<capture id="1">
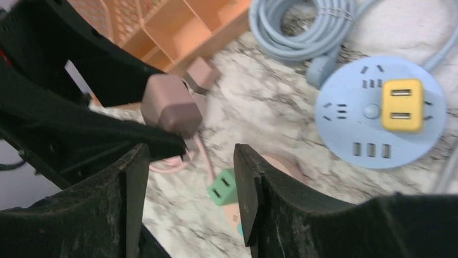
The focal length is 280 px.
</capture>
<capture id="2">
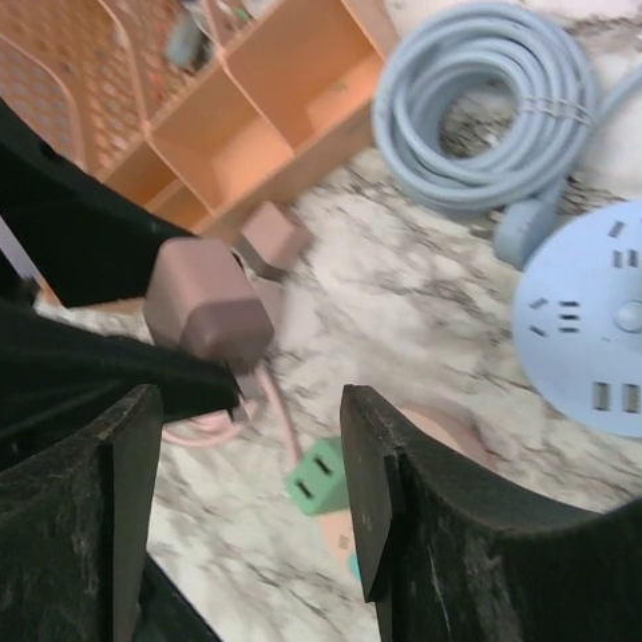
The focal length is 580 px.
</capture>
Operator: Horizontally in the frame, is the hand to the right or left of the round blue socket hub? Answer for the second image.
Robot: left
